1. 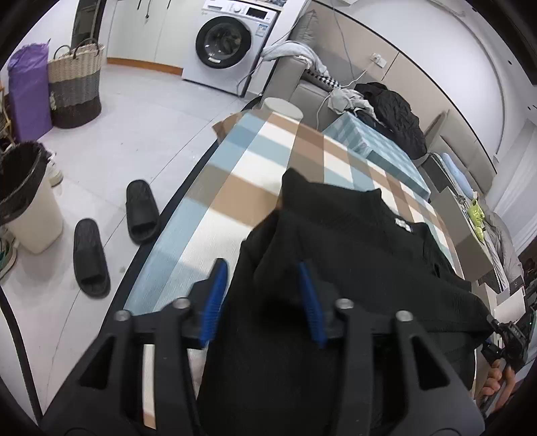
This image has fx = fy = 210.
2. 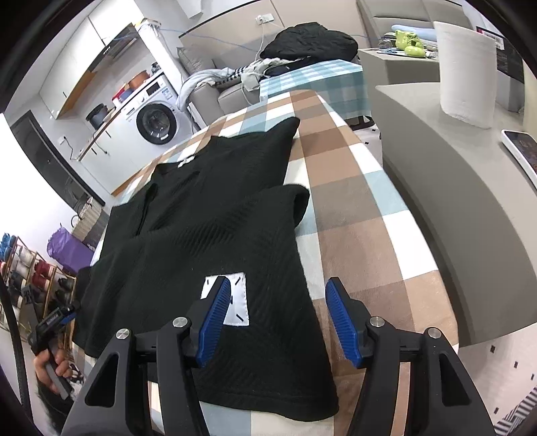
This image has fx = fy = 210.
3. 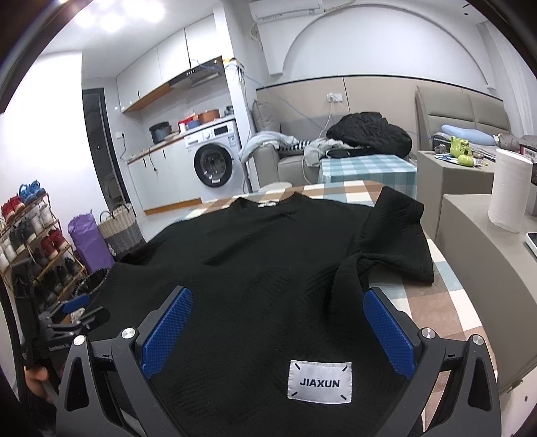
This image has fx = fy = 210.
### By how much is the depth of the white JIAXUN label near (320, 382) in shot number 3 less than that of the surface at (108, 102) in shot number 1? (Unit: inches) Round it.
38

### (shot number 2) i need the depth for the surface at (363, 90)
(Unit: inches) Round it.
34

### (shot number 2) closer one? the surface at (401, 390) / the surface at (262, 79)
surface at (401, 390)

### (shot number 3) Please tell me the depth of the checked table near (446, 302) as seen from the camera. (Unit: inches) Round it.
8

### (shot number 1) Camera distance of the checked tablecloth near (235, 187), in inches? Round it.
11

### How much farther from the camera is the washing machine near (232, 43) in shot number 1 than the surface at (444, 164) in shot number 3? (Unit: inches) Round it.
38

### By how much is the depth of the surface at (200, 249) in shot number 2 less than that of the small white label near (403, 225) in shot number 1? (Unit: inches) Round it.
6

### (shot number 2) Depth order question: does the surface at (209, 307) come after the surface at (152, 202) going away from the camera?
no

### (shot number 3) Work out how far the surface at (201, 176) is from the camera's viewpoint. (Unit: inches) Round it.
96

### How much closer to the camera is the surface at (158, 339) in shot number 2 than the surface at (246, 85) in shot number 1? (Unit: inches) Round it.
67

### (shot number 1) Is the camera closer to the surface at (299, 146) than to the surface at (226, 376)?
no

